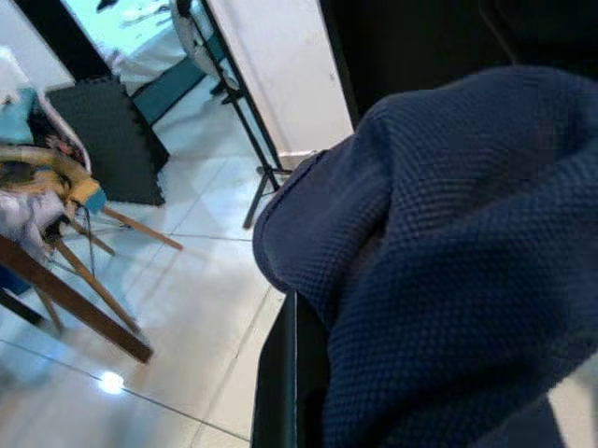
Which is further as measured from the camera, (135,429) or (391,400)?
(135,429)

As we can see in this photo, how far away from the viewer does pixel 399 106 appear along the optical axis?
0.08m

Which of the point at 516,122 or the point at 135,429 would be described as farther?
the point at 135,429

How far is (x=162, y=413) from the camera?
37.44 inches

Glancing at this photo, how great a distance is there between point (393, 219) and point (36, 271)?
0.97 meters

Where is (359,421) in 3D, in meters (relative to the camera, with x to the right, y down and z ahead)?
(0.010, 0.032, 0.061)

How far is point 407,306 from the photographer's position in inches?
2.43

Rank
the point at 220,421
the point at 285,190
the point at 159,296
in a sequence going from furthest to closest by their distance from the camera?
the point at 159,296, the point at 220,421, the point at 285,190

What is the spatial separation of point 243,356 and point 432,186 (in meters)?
1.00

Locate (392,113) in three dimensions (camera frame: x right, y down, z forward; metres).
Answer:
(0.019, -0.022, 0.077)

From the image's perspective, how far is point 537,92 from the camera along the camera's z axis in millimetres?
77

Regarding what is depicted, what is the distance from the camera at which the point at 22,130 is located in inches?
37.66

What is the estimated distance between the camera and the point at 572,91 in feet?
0.26

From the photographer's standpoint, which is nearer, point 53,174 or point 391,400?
point 391,400

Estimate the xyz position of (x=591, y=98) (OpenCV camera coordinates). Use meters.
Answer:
(0.060, -0.025, 0.077)

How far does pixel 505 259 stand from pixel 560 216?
0.01 meters

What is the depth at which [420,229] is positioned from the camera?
0.07 metres

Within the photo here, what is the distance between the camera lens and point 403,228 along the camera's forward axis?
66 mm

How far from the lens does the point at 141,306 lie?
48.64 inches

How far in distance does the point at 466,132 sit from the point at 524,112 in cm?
1.3

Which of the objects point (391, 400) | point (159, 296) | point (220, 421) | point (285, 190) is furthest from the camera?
point (159, 296)

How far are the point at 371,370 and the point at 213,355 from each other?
104.7 cm
